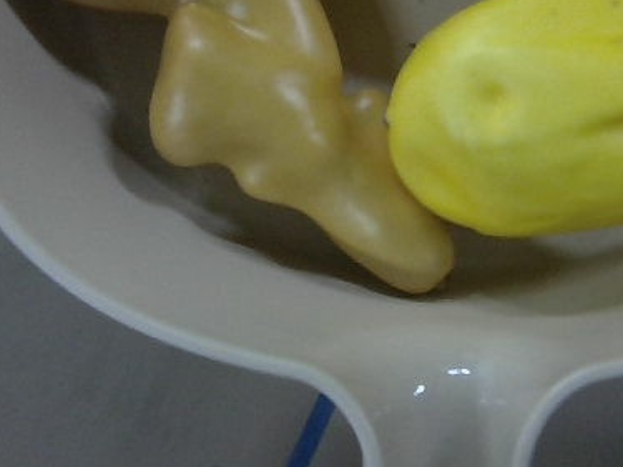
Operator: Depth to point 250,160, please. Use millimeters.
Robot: Approx. 173 mm
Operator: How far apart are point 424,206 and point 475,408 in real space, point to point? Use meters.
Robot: Approx. 0.046 m
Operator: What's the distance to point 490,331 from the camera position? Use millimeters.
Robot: Approx. 161 mm
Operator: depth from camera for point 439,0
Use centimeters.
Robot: Approx. 18.7 cm
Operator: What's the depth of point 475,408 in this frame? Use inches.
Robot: Approx. 5.8 in
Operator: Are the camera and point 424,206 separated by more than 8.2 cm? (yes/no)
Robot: Yes
